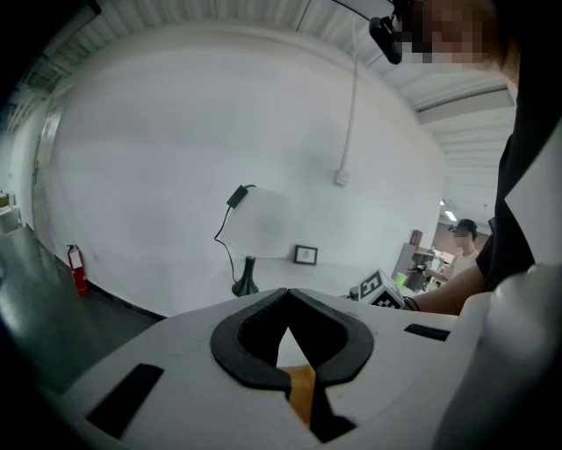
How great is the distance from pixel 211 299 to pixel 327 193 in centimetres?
78.6

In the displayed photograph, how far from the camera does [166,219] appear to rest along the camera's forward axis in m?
0.611

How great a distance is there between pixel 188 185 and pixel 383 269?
1673 millimetres

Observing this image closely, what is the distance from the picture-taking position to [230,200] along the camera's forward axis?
0.314m

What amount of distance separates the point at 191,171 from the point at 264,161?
1.322 ft

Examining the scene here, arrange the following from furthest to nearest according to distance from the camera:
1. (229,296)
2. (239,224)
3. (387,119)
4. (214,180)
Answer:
1. (387,119)
2. (214,180)
3. (229,296)
4. (239,224)

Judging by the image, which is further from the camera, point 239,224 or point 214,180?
point 214,180

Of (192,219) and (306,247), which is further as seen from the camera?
(306,247)

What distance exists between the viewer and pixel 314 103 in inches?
26.01

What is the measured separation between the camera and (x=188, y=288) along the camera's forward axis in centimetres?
70.7

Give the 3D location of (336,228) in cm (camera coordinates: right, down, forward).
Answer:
(34.2, 2.8, 85.6)

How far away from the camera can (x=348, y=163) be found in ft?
2.585

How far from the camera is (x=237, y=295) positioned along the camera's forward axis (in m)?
0.407

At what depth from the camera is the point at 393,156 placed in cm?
86.9

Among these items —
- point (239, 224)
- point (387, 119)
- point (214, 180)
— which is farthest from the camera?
point (387, 119)

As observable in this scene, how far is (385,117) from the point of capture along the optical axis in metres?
0.783

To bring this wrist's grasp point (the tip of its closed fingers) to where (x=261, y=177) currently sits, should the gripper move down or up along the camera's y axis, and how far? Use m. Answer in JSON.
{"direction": "up", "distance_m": 0.303}

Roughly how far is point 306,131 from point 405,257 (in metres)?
1.451

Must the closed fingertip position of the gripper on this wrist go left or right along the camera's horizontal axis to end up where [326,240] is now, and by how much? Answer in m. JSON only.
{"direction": "right", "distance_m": 0.261}

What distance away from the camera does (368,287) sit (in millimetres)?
217

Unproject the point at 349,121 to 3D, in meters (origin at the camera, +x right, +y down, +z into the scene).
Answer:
(0.444, -0.706, 0.731)

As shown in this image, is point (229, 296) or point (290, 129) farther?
point (290, 129)

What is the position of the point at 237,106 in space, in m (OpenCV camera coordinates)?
(-0.270, -0.659, 0.579)

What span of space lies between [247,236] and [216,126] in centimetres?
68.3

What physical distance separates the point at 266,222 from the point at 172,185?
664 millimetres

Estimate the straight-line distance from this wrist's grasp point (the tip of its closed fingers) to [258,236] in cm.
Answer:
23.1

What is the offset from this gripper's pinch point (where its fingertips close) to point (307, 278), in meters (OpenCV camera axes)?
(0.105, 0.224, 0.535)
